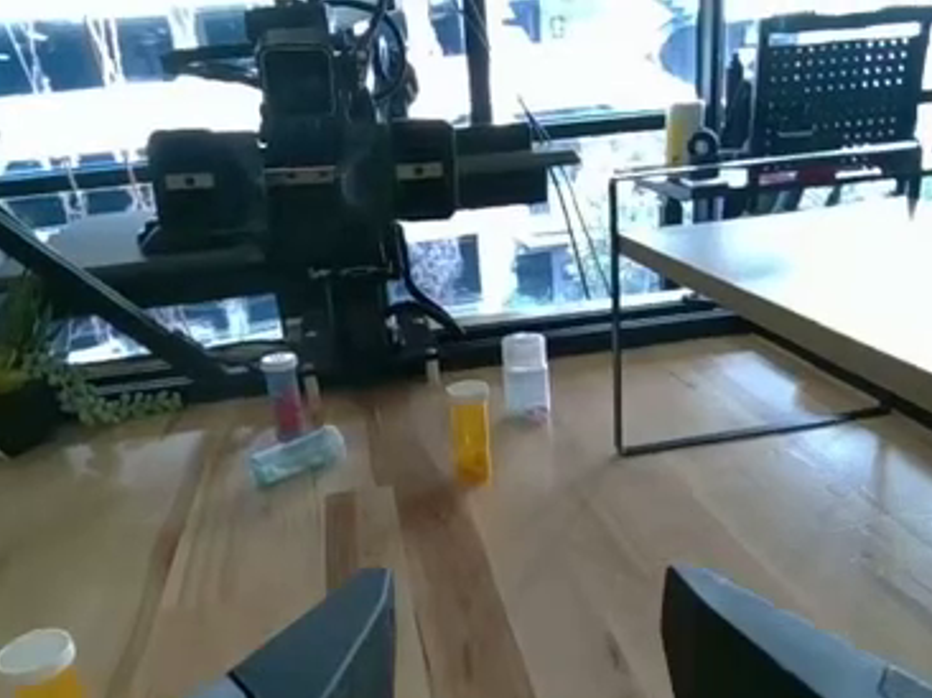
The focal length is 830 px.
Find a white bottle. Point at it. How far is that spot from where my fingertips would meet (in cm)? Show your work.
Where the fingertips would meet: pixel (544, 597), depth ≈ 10.9 cm
White bottle: pixel (525, 345), depth ≈ 61.0 cm
Ahead = object depth − fingertip depth = 61.0 − 10.9 = 50.1 cm
Right of the fingertips ≈ 3.5 cm
Down from the fingertips ≈ -10.1 cm
Straight-line distance = √(ahead² + right² + down²) = √(50.1² + 3.5² + (-10.1)²) = 51.2 cm
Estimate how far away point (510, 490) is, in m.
0.519
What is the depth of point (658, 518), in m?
0.470
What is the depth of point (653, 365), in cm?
71.3
